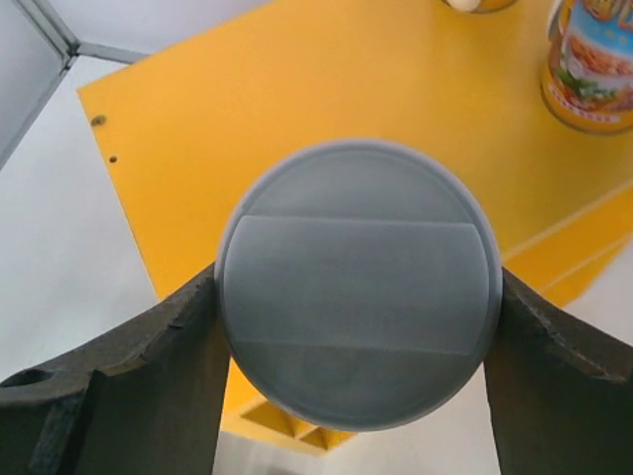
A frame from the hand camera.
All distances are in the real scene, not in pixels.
Can you estimate how far the spot at column 212, row 319 is from the spot at column 323, row 136? Roughly is fine. Don't use digits. twenty-one centimetres
From the spot at column 456, row 287, how far is the spot at column 43, row 81? Roughly is fine. Don't use digits. ninety-five centimetres
Depth reading at the spot at column 610, row 430? Roughly is fine. Don't use digits. seven centimetres
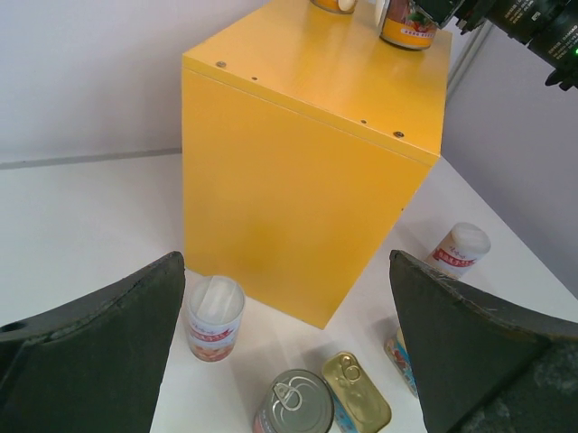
Can you estimate how far the spot at column 236, row 365 is from the spot at column 209, row 56? Roughly is fine. Don't use digits. thirty-nine centimetres
From the spot at column 287, row 307, how far is the spot at column 28, row 395? Roughly is fine. Don't use digits. forty-eight centimetres
Depth reading at the spot at column 287, row 307? Roughly is fine. Don't use digits. fifty-three centimetres
